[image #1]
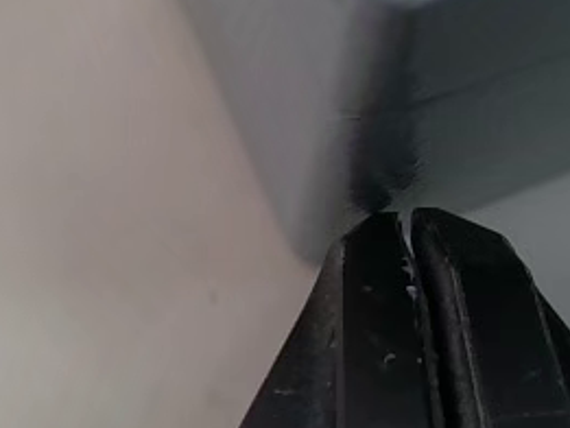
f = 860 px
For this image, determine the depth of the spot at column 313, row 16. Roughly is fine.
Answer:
3 inches.
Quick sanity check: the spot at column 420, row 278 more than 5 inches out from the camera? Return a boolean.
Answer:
False
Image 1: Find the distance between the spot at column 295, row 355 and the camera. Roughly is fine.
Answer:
3 inches.
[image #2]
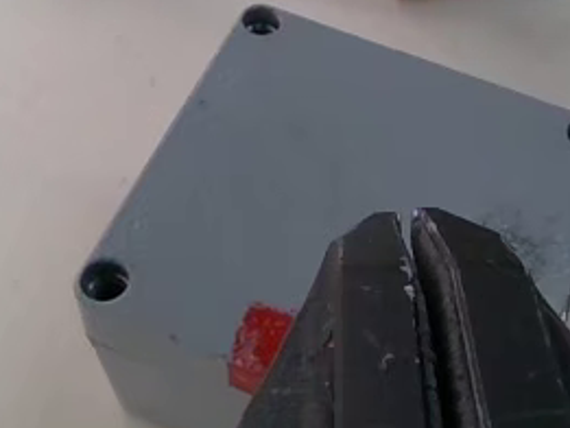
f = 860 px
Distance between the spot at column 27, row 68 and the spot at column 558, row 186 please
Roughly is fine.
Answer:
6 inches.
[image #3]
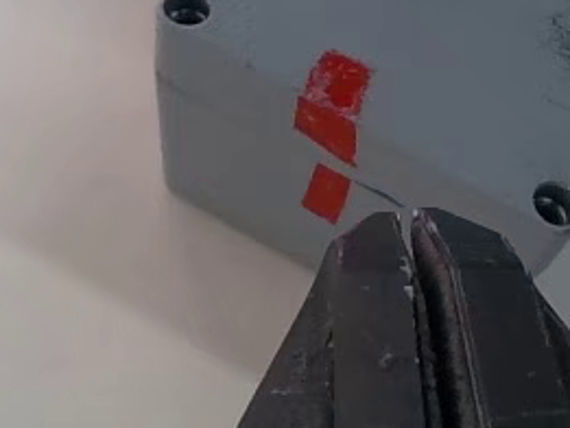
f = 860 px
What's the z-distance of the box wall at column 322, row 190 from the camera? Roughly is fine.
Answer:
6 inches.
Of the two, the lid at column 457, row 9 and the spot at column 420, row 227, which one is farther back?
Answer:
The lid at column 457, row 9.
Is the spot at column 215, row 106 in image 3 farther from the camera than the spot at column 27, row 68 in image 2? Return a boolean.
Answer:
False
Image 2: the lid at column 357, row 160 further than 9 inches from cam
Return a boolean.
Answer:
False
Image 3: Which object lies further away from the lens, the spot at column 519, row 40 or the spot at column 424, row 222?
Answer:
The spot at column 519, row 40.
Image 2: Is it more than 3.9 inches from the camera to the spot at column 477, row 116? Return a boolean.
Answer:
True
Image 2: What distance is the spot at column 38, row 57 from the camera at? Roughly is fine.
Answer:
9 inches.
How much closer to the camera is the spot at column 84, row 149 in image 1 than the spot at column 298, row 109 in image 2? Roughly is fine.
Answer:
2 inches.
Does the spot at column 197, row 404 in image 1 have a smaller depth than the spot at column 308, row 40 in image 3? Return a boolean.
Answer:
True
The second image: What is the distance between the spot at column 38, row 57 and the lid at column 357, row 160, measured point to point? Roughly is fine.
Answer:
5 inches.
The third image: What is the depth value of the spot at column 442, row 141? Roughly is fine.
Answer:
5 inches.
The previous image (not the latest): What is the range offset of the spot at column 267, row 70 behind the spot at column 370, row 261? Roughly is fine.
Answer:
3 inches.
